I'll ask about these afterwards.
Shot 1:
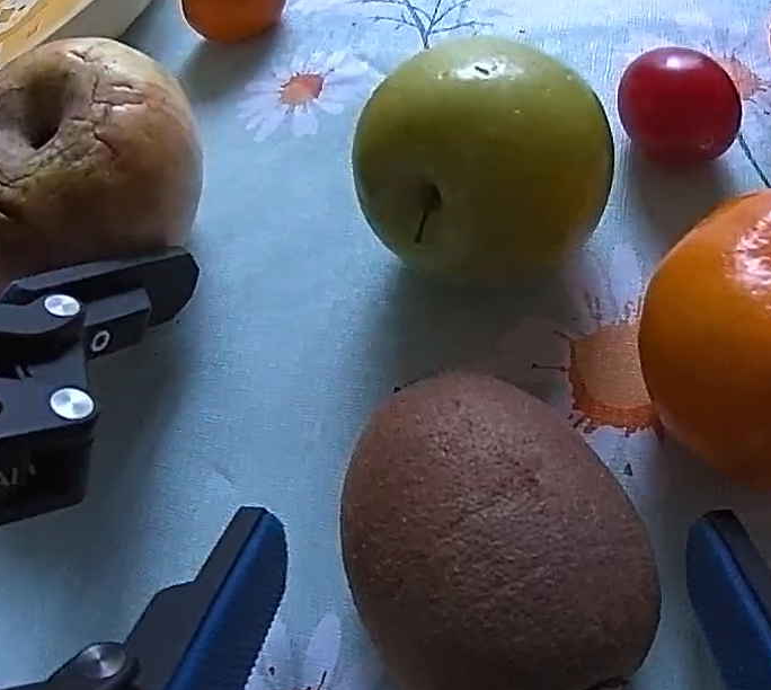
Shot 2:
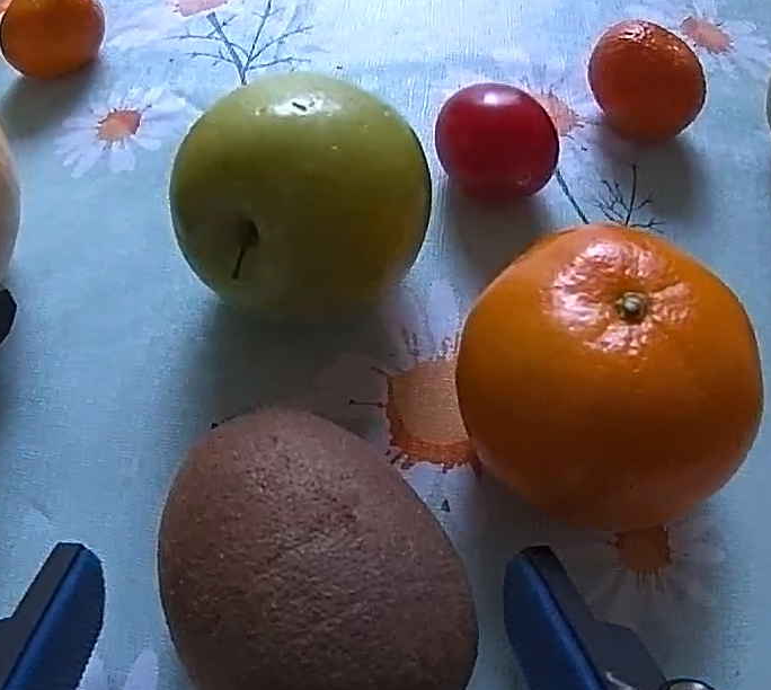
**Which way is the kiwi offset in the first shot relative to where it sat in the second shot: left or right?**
Right

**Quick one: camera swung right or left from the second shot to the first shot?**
Left

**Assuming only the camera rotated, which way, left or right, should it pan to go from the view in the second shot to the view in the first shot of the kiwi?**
Left

